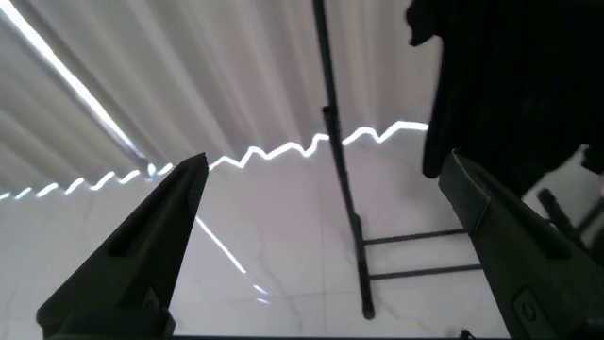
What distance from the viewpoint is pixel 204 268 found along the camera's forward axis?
1.216 m

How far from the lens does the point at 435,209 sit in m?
1.196

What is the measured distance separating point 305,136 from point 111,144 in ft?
2.930

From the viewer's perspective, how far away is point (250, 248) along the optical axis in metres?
1.235

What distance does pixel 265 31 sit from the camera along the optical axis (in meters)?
0.985

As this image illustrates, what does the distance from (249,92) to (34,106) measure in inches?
35.19

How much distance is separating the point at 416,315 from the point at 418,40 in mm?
831

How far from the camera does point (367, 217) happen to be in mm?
1230

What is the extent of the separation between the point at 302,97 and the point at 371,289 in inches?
29.89

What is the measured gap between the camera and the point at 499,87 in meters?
0.583

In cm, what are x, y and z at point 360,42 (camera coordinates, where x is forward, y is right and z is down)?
(103.0, 20.2, -43.3)

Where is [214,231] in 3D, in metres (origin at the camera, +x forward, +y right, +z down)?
(1.309, -0.365, 0.258)

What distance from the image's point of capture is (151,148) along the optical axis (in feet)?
4.630

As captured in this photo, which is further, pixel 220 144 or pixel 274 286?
pixel 220 144

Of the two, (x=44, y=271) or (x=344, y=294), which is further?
(x=44, y=271)

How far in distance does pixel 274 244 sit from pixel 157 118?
705mm

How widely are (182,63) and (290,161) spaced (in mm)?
617

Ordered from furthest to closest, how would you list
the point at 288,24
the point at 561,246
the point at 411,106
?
the point at 411,106
the point at 288,24
the point at 561,246

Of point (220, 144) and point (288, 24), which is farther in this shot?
point (220, 144)

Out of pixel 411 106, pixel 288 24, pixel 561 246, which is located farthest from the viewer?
pixel 411 106

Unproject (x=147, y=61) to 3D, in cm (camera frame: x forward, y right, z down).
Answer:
(105.7, -53.0, -38.1)

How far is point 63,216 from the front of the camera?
1502 millimetres

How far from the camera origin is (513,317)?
0.149m
